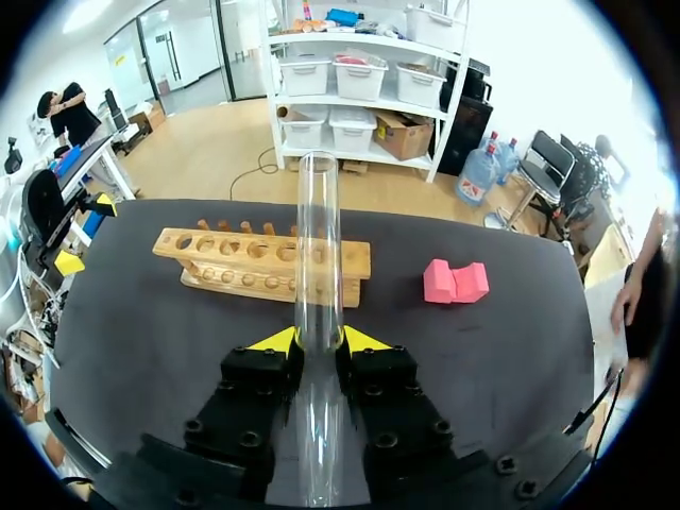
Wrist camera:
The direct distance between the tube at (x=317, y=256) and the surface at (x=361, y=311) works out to 17.7 cm.
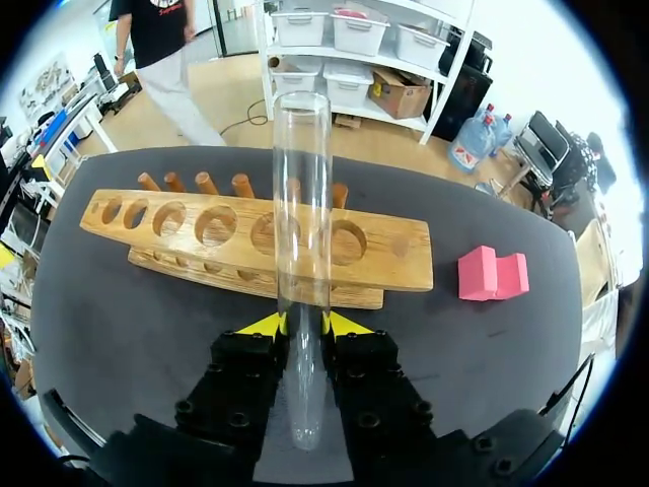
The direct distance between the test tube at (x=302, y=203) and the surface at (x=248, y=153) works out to 18.2 cm.
